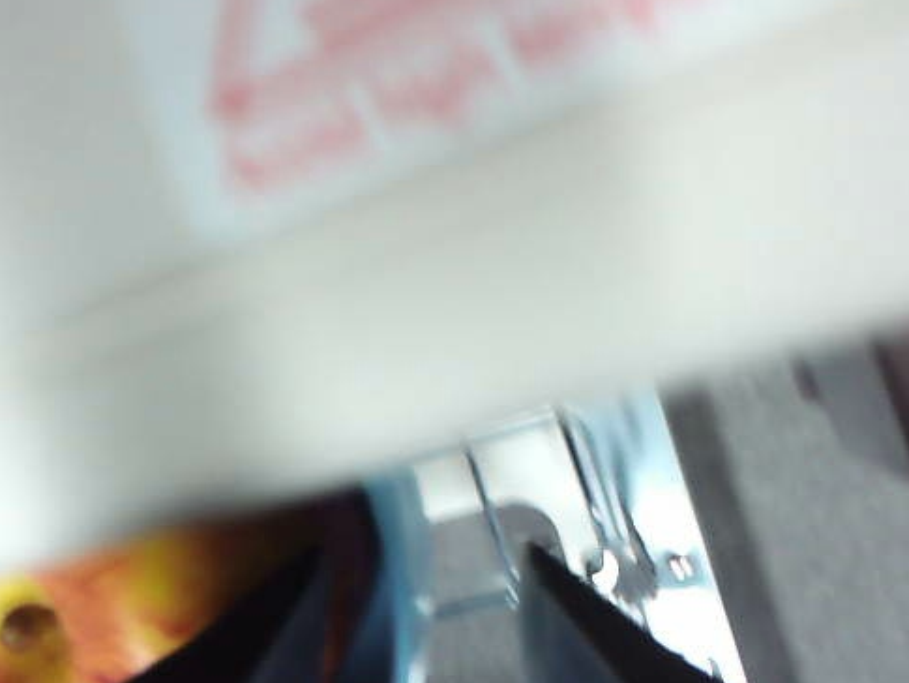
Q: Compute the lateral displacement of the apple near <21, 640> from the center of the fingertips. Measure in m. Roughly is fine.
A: left by 0.06 m
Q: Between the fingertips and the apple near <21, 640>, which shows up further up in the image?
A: the fingertips
